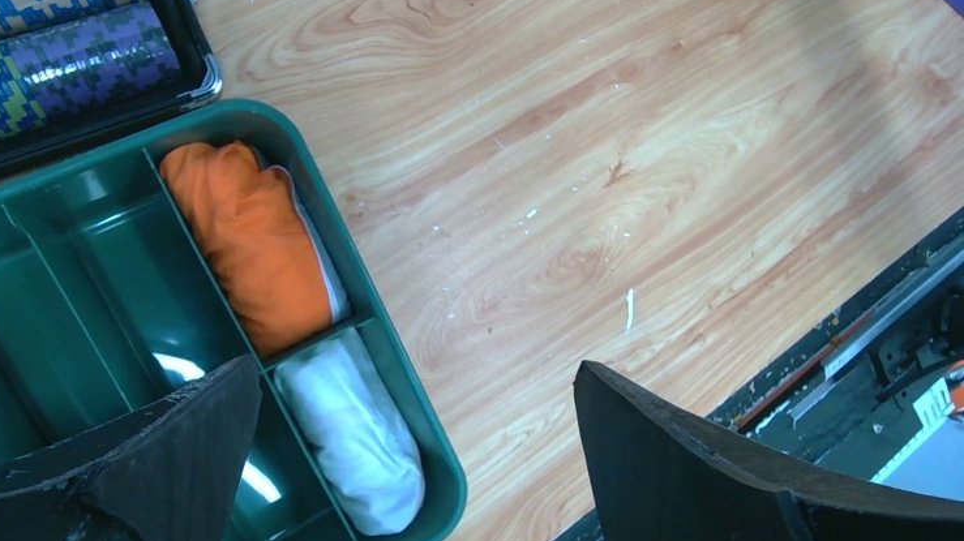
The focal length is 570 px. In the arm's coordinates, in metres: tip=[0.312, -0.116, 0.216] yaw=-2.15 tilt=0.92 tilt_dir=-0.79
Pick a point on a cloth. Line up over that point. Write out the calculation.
Cloth: pixel (328, 382)
Spot straight below the gripper: (340, 336)
Offset right in the picture: about -0.004 m
Offset up in the picture: about -0.025 m
Picture right, in the arm's axes = (cos(yaw), sin(yaw)) = (cos(-2.15), sin(-2.15)) = (-0.547, -0.837)
Picture up, in the arm's axes = (-sin(yaw), cos(yaw)) = (0.837, -0.547)
Move = offset right * picture right + offset up * picture up = -0.004 * (-0.547, -0.837) + (-0.025) * (0.837, -0.547) = (-0.019, 0.017) m
Goal = tip + move = (0.312, -0.116) + (-0.019, 0.017) = (0.293, -0.099) m
Length of the move = sqrt((-0.019)^2 + 0.017^2) = 0.025 m
Lined up before moving (within 0.02 m)? 0.025 >= 0.02, so no
